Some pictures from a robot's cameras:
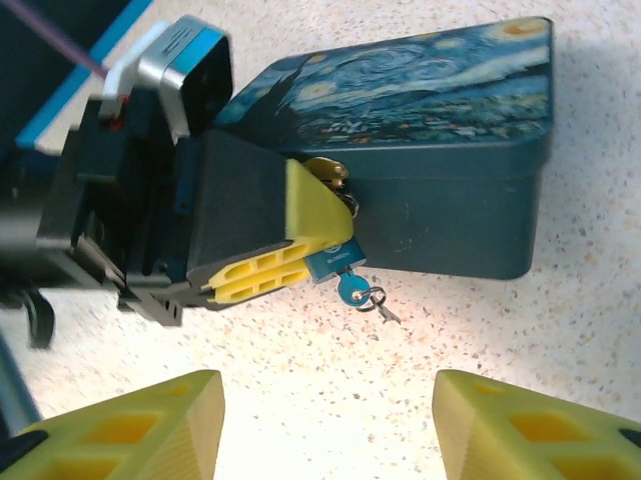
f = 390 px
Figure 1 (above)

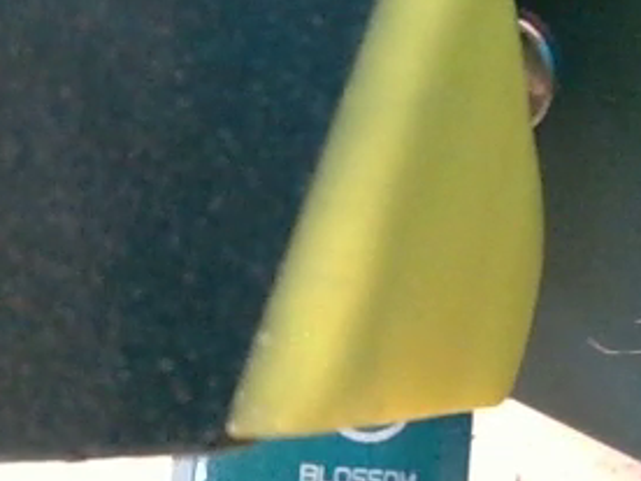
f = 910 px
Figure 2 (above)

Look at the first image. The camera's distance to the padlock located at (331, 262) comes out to 16.7 cm.
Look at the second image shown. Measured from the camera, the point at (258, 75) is 4.2 cm away.
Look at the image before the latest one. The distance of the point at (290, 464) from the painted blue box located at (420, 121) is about 20.7 cm.
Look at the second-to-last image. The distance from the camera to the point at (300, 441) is 23.8 cm.
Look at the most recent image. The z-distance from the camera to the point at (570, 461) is 16.8 cm.
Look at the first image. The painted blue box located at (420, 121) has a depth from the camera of 15.9 cm.
